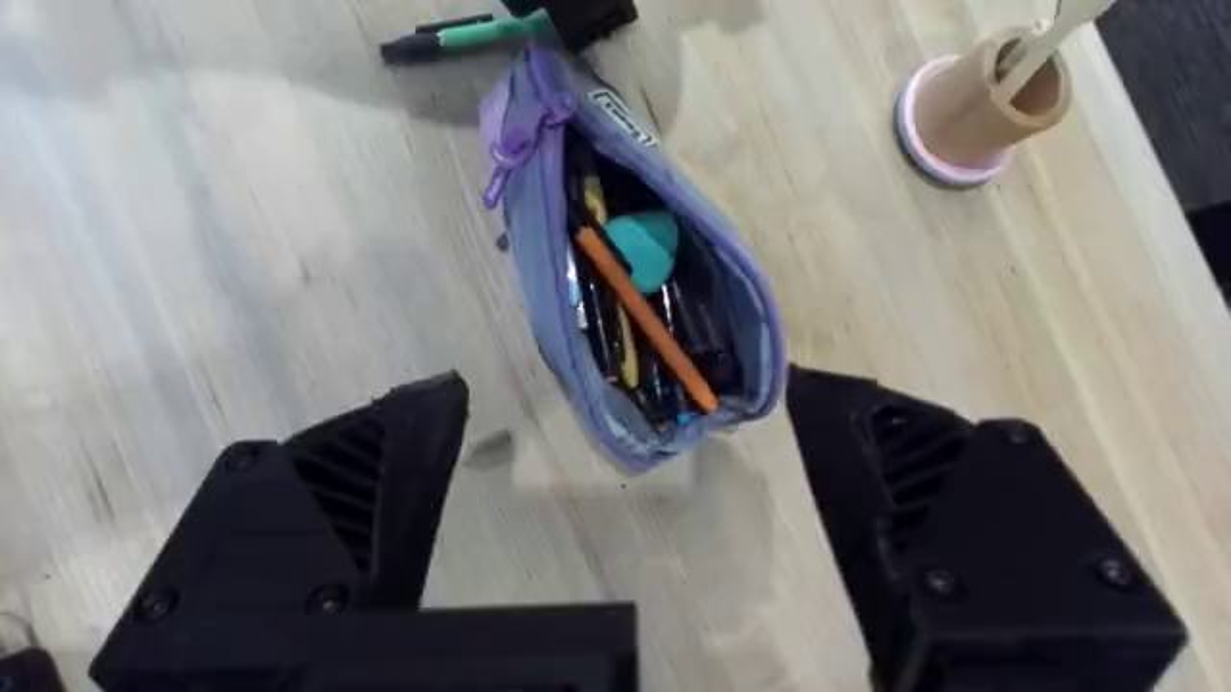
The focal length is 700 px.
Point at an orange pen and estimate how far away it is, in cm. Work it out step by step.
Position in the image: (645, 318)
Endpoints: (580, 228), (712, 410)
Span in the image = sqrt((712 - 580)^2 + (410 - 228)^2) = 225 px
Physical span ≈ 11.3 cm
Depth = focal length * physical span / span in the image = 700 * 11.3 / 225 = 35.2 cm
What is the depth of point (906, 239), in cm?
43.1
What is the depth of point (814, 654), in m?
0.392
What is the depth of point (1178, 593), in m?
0.436
